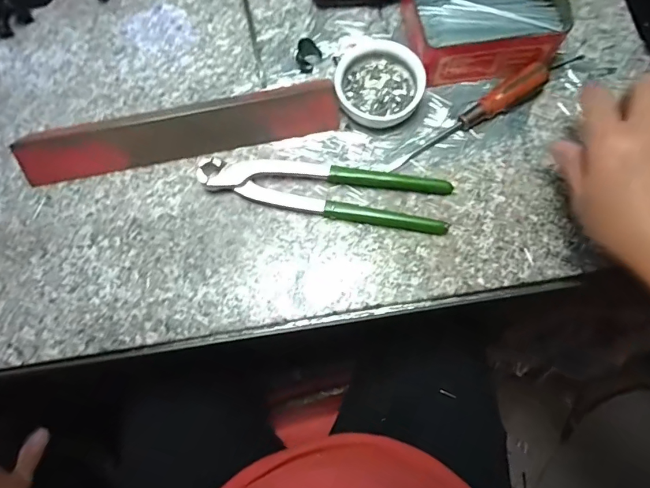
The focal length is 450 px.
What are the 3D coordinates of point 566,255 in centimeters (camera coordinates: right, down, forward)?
(19.1, 0.9, 35.4)

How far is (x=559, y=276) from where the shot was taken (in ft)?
1.146

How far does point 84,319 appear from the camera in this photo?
354mm

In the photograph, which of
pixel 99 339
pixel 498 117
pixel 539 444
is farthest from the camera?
pixel 539 444

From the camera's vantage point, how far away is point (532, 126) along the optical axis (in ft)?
1.270

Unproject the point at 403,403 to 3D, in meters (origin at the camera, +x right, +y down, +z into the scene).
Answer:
(0.089, 0.180, 0.502)

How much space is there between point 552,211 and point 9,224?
0.445 meters

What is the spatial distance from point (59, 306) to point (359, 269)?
23.7cm

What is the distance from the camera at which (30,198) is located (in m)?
0.387

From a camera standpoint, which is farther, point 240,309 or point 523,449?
point 523,449

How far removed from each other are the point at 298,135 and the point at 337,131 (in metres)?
0.034

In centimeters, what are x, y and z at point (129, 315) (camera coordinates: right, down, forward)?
(-15.2, 5.6, 35.3)

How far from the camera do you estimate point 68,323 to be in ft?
1.159

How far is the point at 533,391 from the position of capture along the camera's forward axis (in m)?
1.073

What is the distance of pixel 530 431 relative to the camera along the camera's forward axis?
105.2cm

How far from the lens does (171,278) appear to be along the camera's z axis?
360 millimetres

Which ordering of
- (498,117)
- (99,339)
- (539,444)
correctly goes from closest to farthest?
(99,339) < (498,117) < (539,444)

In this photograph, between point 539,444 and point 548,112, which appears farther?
point 539,444

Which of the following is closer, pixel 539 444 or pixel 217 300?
pixel 217 300

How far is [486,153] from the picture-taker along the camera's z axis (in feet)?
1.250

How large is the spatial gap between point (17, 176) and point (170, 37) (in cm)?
18.2

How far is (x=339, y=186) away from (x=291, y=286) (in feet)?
0.305

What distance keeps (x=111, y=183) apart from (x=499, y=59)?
0.341 meters
